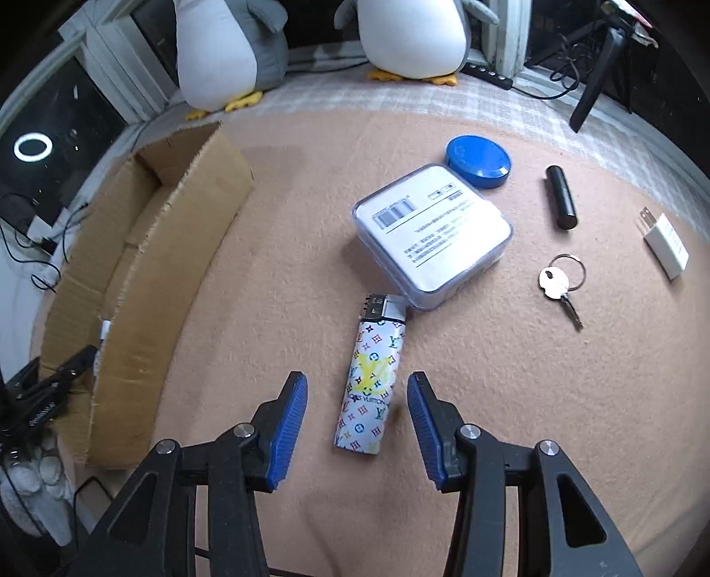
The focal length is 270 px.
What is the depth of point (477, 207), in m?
0.134
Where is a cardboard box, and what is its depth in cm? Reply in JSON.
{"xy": [178, 249], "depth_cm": 14.3}
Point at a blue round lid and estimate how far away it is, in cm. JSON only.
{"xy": [478, 161], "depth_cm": 15.9}
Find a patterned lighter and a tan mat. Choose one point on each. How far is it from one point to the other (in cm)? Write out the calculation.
Patterned lighter: pixel (373, 377), depth ≈ 12.9 cm
Tan mat: pixel (311, 222), depth ≈ 17.9 cm
Gap across the image ≈ 10.0 cm
Depth gap = 17.9 - 12.9 = 5.0 cm
Straight-line distance = sqrt(gap across the image^2 + depth gap^2) = sqrt(10.0^2 + 5.0^2) = 11.2 cm
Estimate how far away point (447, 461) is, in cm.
6.6
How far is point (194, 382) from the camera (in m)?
0.155
